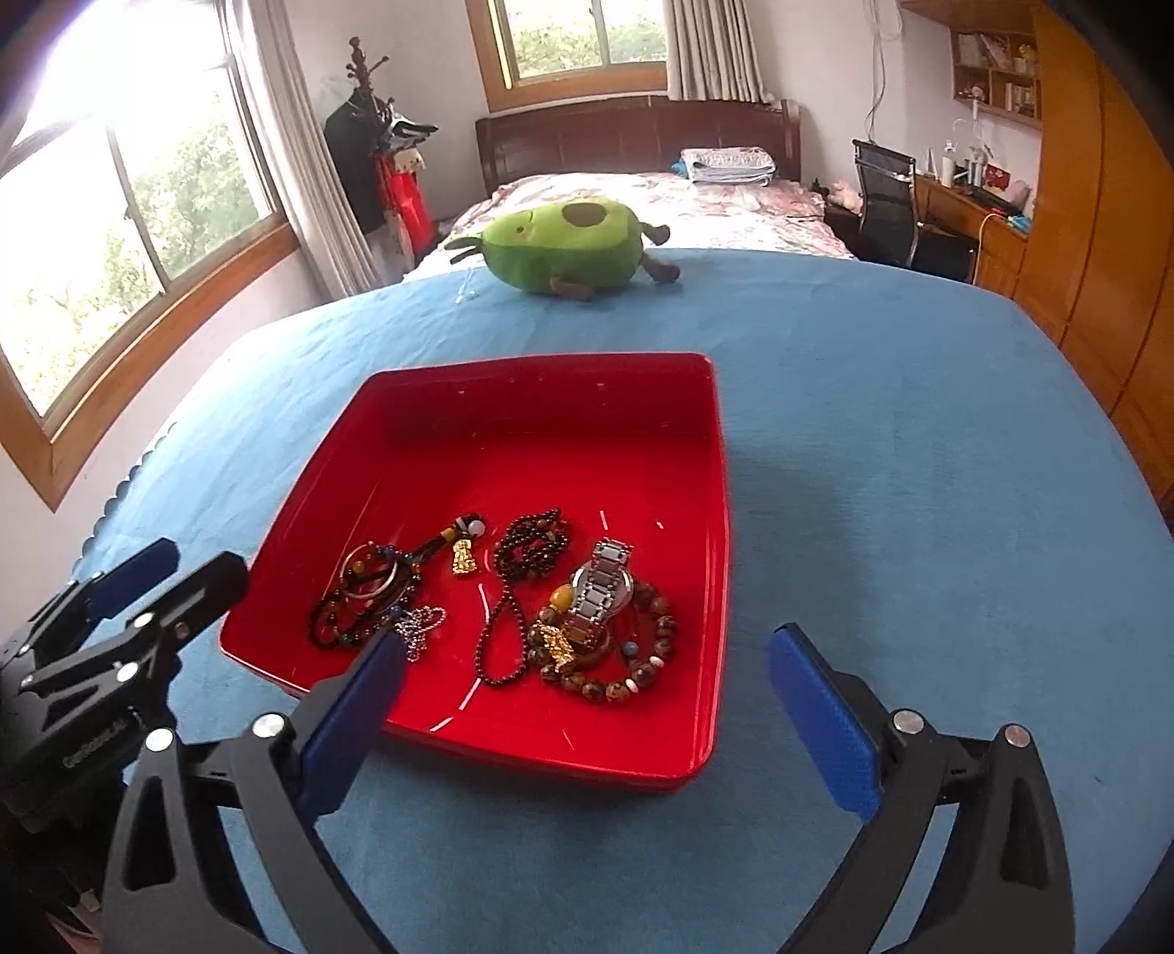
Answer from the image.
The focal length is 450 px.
### For the red tray at (609, 439) to end up at the blue cloth at (935, 498), does it shift right or left?
Right

### As seen in the frame, should the blue cloth at (935, 498) be carried up or down to reach the green avocado plush toy?
Up

### With respect to the image's vertical axis, is the green avocado plush toy displaced down or up from the watch?
Up

### Can you tell me if the watch is right or left of the blue cloth at (935, 498) in this shot?
Left

